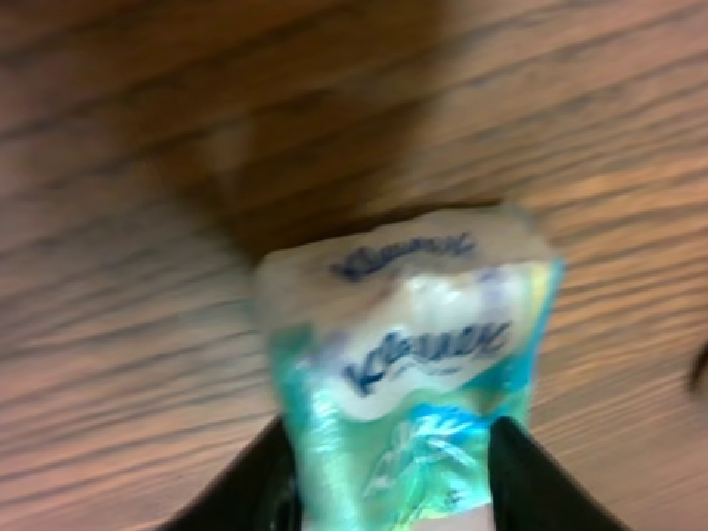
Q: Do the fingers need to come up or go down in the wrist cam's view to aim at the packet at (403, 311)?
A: up
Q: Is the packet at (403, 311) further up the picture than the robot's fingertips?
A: yes
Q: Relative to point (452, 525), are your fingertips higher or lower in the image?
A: higher
